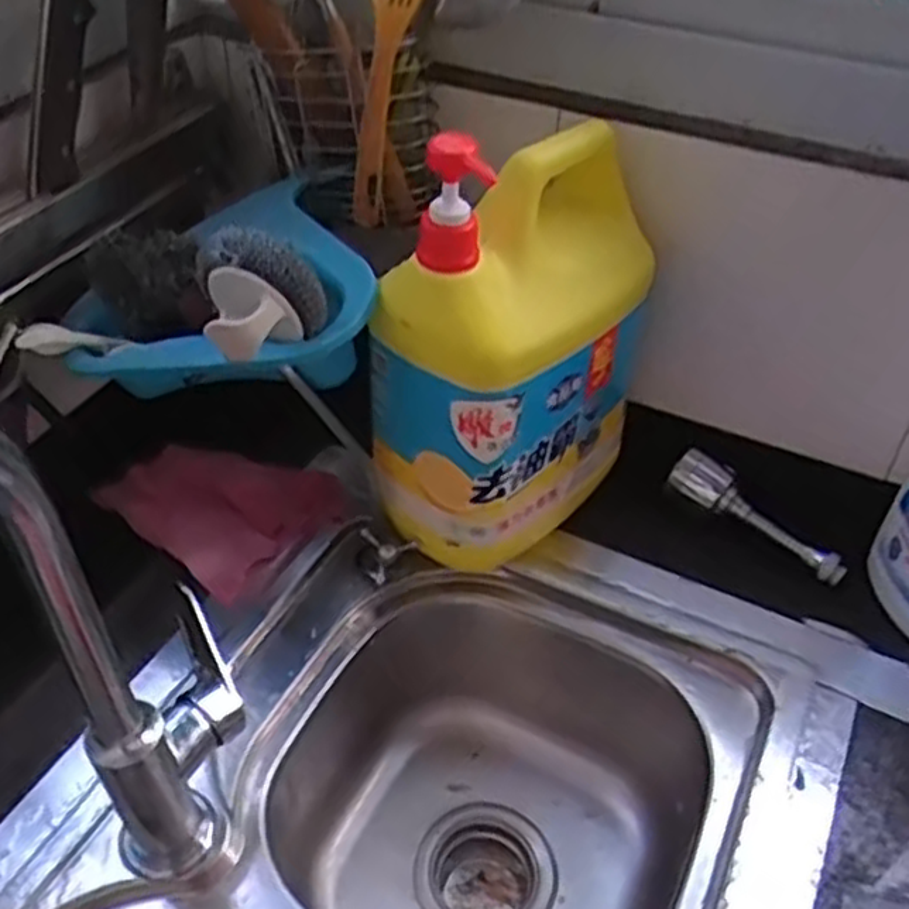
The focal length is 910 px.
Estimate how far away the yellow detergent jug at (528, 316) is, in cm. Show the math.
Opposite edges: (576, 125), (488, 571)
Actual size ≈ 31.8 cm
Size in pixels = √((576 − 488)² + (571 − 125)²) = 455 px
Distance = focal length × actual size / size in pixels = 910 × 31.8 / 455 = 63.6 cm
